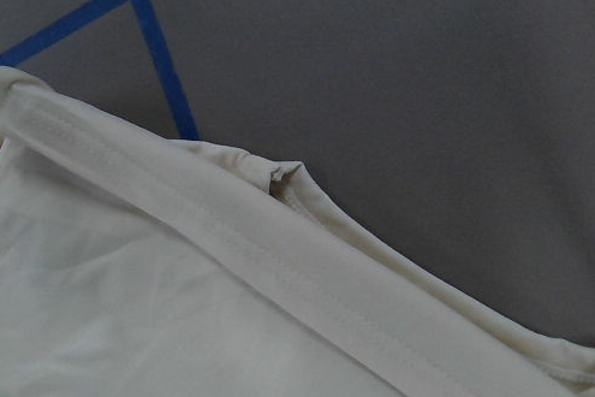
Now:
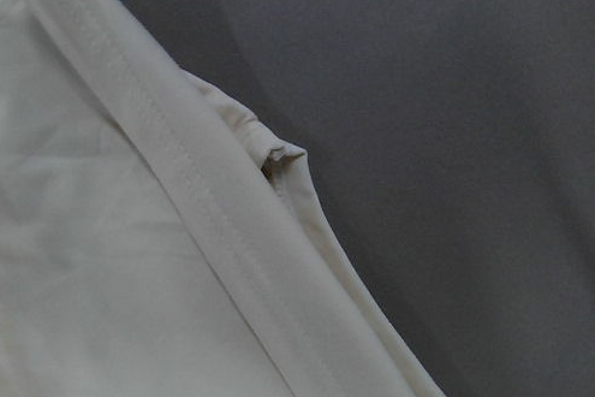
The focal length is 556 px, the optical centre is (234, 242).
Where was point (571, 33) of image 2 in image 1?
out of view
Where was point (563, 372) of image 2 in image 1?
out of view
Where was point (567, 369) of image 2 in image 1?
out of view
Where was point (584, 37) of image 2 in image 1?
out of view
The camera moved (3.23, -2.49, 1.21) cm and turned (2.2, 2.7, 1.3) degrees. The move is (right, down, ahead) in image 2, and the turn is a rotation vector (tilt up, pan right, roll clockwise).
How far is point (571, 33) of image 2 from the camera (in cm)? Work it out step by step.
Same point in image 1: out of view, so can't triangulate
Depth by eye: about 20.8 cm
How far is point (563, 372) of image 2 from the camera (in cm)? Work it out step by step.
Same point in image 1: out of view, so can't triangulate
Depth by eye: about 21.6 cm
